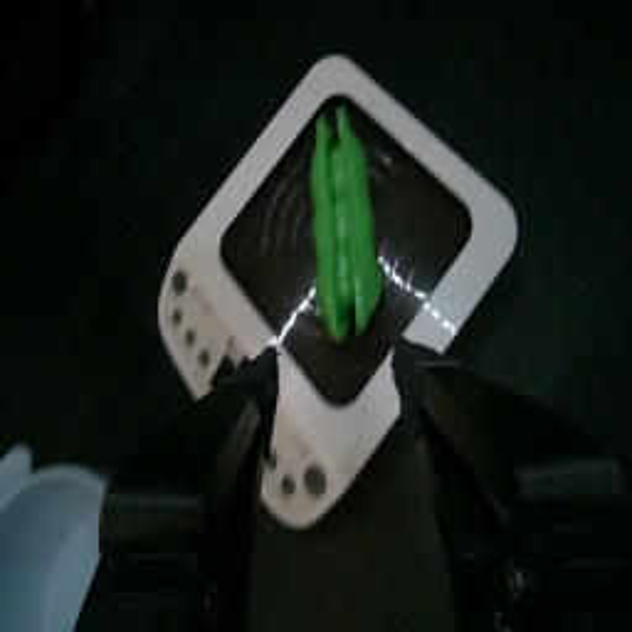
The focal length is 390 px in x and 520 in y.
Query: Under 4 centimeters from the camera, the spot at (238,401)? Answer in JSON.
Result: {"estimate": false}
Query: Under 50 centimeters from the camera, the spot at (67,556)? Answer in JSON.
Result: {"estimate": true}
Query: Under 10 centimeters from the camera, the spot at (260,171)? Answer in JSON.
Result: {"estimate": false}
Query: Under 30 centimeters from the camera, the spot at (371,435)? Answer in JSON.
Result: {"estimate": true}
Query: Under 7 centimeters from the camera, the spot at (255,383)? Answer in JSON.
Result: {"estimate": false}
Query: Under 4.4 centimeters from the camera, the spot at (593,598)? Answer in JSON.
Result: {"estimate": false}
